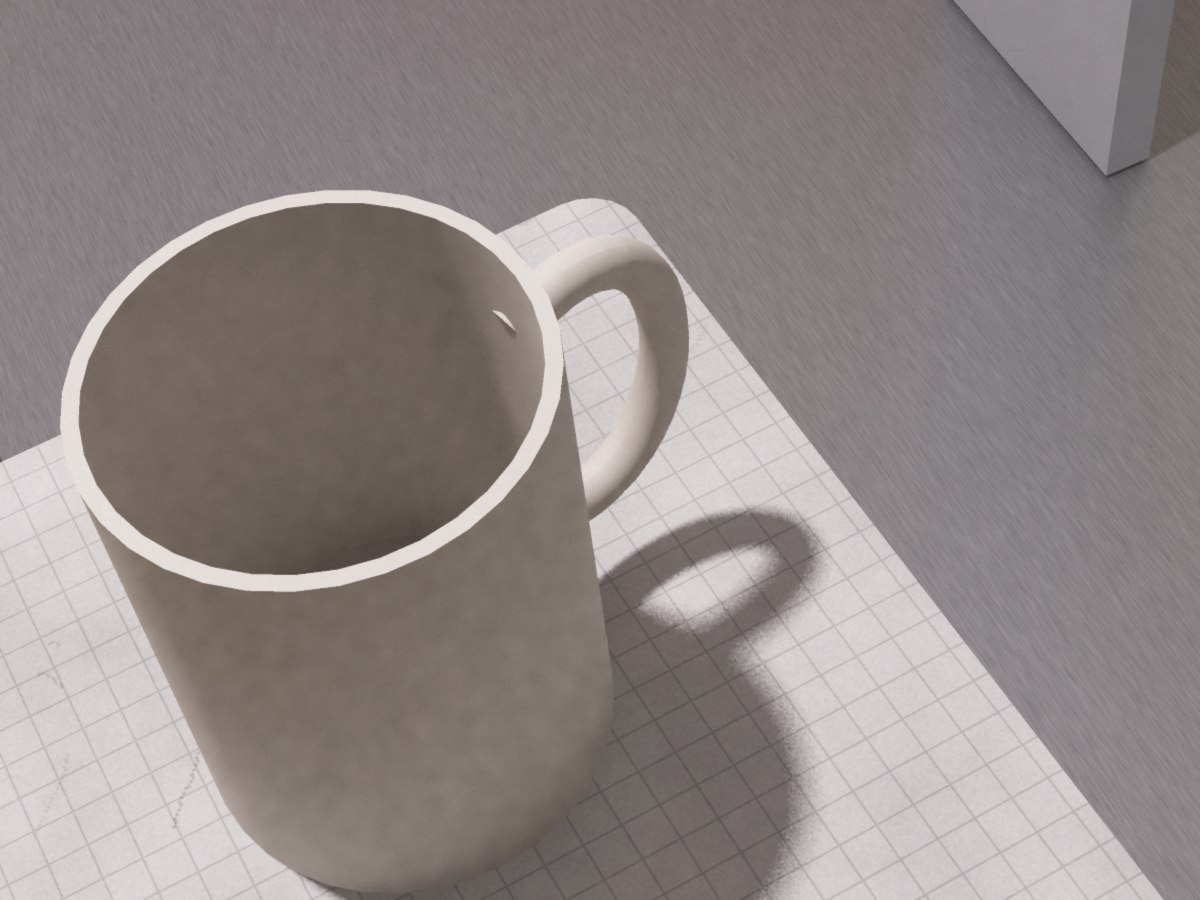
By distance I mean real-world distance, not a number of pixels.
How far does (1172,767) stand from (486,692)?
3.792 feet

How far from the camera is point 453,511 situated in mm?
465

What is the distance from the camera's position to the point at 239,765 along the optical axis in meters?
0.404

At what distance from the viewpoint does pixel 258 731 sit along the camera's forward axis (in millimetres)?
385

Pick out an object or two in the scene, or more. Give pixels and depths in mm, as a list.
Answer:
- mug (348,451): 448 mm

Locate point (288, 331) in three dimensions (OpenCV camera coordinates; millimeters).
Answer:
(-58, -22, 416)

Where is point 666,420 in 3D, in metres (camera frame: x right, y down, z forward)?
(0.013, -0.006, 0.445)

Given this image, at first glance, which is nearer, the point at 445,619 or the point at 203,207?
the point at 445,619

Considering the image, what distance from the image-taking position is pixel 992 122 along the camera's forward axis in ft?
5.932

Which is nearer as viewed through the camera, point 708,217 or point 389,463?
point 389,463

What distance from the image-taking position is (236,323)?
40.8cm

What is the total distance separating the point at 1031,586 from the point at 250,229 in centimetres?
121.8

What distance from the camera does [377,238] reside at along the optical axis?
1.303ft

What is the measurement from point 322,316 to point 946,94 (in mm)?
1479

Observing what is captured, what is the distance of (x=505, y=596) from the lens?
369 mm

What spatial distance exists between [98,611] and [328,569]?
5.0 centimetres

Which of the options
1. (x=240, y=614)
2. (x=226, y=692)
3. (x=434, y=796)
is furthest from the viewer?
(x=434, y=796)

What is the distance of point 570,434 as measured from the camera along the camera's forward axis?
376 millimetres
